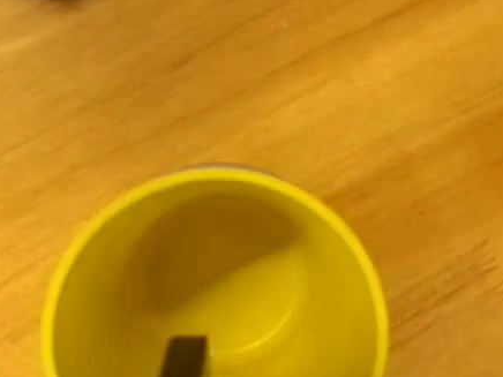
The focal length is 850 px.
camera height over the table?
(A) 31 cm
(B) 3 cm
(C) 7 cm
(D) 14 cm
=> A
